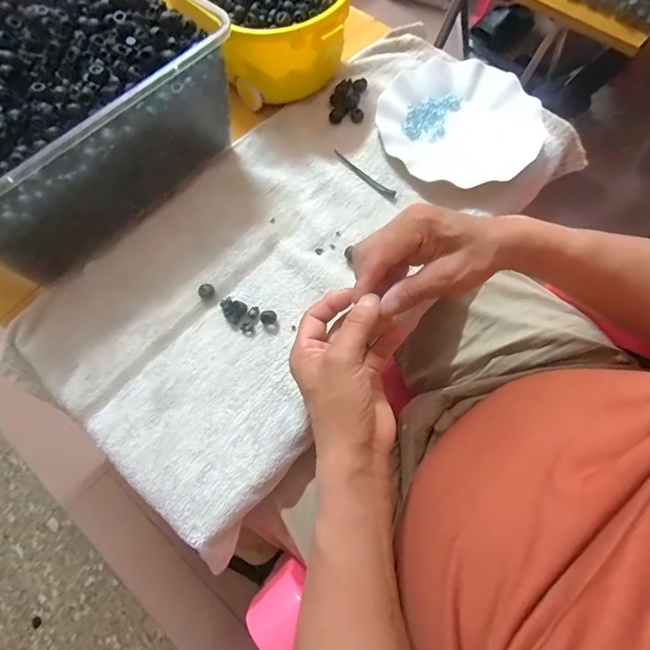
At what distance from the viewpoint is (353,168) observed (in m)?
0.484

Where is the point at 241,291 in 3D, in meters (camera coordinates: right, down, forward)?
(-0.085, -0.033, 0.430)

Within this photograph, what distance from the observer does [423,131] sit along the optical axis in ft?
1.637

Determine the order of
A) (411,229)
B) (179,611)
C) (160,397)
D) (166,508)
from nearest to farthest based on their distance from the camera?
1. (411,229)
2. (166,508)
3. (160,397)
4. (179,611)

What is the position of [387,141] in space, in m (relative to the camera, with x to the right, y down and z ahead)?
(0.070, -0.205, 0.477)

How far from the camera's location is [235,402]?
1.279 ft

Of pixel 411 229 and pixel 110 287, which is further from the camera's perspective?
pixel 110 287

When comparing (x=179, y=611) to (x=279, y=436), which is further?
(x=179, y=611)

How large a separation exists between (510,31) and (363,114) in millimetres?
1016

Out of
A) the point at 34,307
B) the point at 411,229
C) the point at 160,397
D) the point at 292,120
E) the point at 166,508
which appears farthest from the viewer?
the point at 292,120

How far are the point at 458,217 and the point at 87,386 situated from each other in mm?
365

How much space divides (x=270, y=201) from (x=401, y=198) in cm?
14.4

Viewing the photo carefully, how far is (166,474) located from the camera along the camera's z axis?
0.367 metres

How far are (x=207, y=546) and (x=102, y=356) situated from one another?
0.207 meters

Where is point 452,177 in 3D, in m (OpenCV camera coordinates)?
(0.135, -0.156, 0.451)

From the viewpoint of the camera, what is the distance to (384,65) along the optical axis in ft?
1.791

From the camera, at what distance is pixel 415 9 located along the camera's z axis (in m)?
1.405

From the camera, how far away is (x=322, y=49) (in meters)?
0.456

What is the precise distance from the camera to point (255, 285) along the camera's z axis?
432mm

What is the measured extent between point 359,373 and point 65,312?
1.071 feet

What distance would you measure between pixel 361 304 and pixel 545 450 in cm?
16.2

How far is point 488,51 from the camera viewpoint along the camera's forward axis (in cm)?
122.0

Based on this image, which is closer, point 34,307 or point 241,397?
point 241,397
